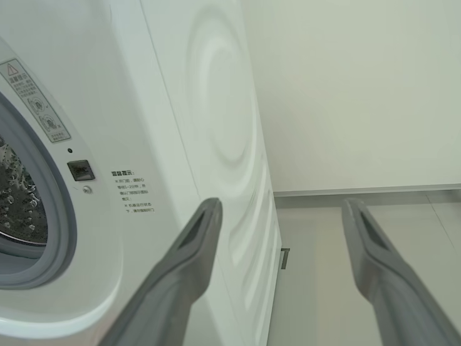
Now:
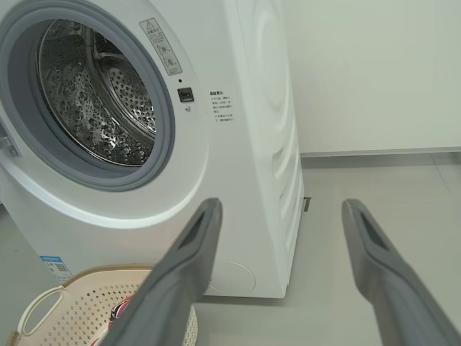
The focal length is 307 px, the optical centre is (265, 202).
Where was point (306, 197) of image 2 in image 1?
[284, 249]
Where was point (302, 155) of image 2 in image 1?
[277, 195]
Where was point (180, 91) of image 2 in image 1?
[71, 165]
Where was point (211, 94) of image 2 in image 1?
[114, 175]
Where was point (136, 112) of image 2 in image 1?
hidden
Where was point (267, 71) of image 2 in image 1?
[218, 120]
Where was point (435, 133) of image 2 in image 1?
[430, 169]
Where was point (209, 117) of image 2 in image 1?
[117, 206]
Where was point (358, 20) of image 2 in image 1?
[338, 43]
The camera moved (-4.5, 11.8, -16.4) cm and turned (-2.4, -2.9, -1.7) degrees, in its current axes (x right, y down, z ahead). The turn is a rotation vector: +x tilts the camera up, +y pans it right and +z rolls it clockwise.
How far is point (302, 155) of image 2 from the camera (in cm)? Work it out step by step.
Match in image 1: (277, 195)
Lens distortion: small
Corrected for the turn = (277, 195) rotated by (2.4, 2.9, 1.7) degrees = (293, 183)
Parallax in y = 183 - 155 = 28 px
Pixels from centre = 183 - 202 = -19 px
Depth = (focal length × move down - pixels from centre × move ahead) / parallax = (307 × 11.8 - (-19) × (-16.4)) / 28 = (3622.6 - 311.6) / 28 = 3311 / 28 = 118.2 cm
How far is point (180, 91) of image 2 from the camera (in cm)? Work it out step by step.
Match in image 1: (71, 165)
Lens distortion: small
Corrected for the turn = (71, 165) rotated by (2.4, 2.9, 1.7) degrees = (92, 148)
Parallax in x = 92 - 180 = -88 px
Pixels from centre = 92 - 265 = -173 px
Depth = (focal length × move right - pixels from centre × move ahead) / parallax = (307 × (-4.5) - (-173) × (-16.4)) / (-88) = (-1381.5 - 2837.2) / (-88) = -4218.7 / (-88) = 47.9 cm
